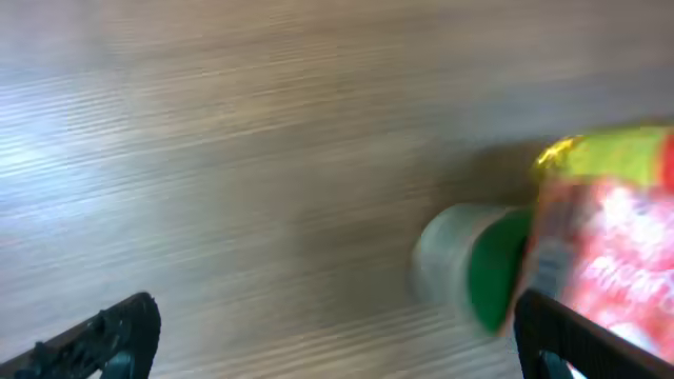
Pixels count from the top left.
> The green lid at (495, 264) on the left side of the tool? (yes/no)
No.
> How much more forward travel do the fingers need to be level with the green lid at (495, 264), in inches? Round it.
In the gripper's forward direction, the gap from the tips to the green lid at (495, 264) measures 2 inches.
